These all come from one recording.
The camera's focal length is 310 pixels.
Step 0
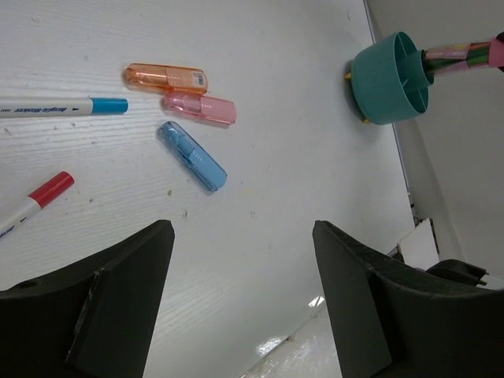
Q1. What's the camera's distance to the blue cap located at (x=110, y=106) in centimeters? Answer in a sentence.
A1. The blue cap located at (x=110, y=106) sits about 26.1 centimeters away.

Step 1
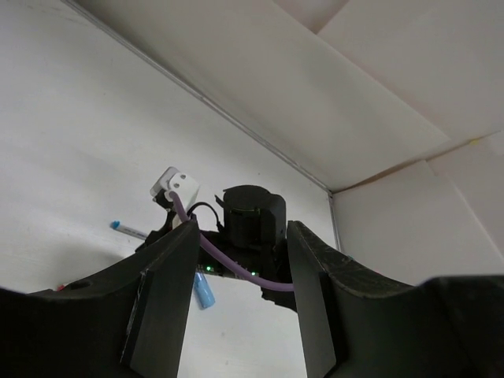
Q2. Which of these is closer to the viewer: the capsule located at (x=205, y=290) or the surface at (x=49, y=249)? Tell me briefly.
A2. Should be the surface at (x=49, y=249).

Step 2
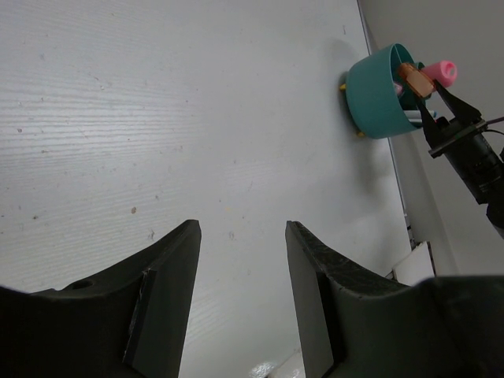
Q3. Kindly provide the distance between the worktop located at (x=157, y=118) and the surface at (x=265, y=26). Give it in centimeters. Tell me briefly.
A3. Straight line: 23.2 centimeters.

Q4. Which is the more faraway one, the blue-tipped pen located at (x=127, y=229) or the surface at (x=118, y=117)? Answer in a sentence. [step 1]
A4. It would be the surface at (x=118, y=117).

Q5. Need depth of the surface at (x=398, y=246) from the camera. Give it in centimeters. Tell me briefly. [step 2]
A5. Estimated at 61.2 centimeters.

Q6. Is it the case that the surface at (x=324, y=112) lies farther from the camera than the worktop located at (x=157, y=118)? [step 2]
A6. Yes

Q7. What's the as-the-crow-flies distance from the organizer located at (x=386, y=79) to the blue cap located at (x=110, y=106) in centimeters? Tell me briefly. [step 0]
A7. Best guess: 42.9 centimeters.

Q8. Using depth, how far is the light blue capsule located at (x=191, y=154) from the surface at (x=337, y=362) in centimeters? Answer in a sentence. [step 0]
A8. They're about 35.5 centimeters apart.

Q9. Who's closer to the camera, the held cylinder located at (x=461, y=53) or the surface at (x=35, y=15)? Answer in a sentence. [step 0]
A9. The surface at (x=35, y=15) is nearer.

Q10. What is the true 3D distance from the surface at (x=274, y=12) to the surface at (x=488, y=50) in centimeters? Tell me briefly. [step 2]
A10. Around 45.2 centimeters, point to point.

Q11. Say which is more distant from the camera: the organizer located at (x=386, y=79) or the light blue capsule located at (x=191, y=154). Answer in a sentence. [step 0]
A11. The organizer is farther.

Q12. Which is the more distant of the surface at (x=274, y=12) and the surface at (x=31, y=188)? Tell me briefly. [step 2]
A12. Farther: the surface at (x=274, y=12)

